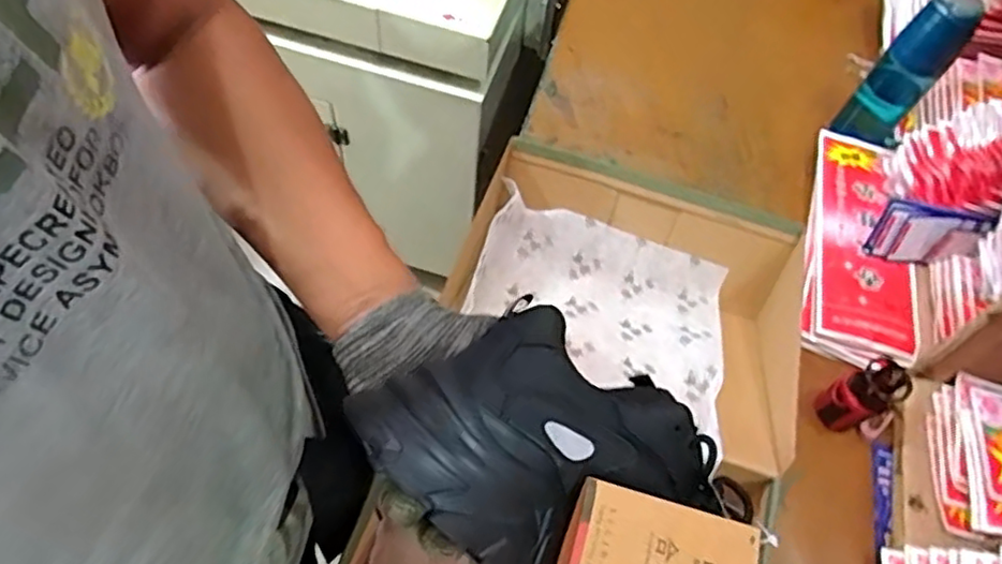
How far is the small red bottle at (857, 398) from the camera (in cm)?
68.7
